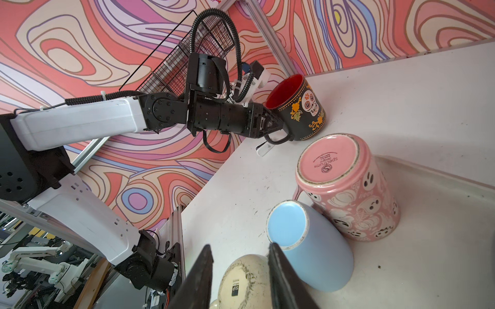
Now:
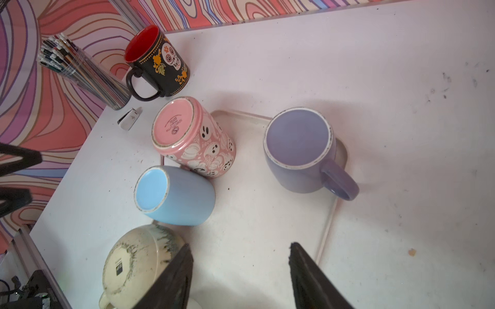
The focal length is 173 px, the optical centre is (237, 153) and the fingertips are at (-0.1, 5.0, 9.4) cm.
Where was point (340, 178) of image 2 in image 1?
out of view
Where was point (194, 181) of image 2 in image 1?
[331, 234]
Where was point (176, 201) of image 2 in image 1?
[309, 250]
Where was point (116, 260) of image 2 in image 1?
[234, 279]
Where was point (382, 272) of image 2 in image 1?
out of view
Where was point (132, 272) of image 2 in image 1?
[246, 303]
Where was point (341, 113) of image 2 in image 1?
out of view
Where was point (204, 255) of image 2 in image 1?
out of view
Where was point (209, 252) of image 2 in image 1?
out of view
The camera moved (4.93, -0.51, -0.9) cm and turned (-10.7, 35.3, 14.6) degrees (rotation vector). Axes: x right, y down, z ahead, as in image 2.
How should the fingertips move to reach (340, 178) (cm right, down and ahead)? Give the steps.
Same point in image 1: out of view, so can't triangulate
Depth ≈ 18.2 cm
Right of the camera ≈ 10.9 cm
Down from the camera ≈ 2.4 cm
Offset = (right, down, depth) − fingertips = (10.9, 2.4, 18.2) − (-0.1, 5.0, 9.4) = (11.0, -2.6, 8.8) cm
Is that point where the fingertips would close? no
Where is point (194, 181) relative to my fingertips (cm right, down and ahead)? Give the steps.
Same point in image 1: (331, 234)
Lens distortion: small
Corrected for the turn = (331, 234) rotated by (10.7, -35.3, -14.6) degrees = (226, 180)
Disparity in x = 226 − 194 = 32 px
Pixels from centre = 226 − 237 = -11 px
Depth = (focal length × move right − pixels from centre × move ahead) / disparity = (173 × 4.93 − (-11) × (-0.9)) / 32 = (852.89 − 9.9) / 32 = 842.99 / 32 = 26.3 cm
Right of the camera ≈ -6.6 cm
Down from the camera ≈ 3.9 cm
Offset = (right, down, depth) − fingertips = (-6.6, 3.9, 26.3) − (-0.1, 5.0, 9.4) = (-6.5, -1.1, 16.9) cm
Is that point where the fingertips would close? no
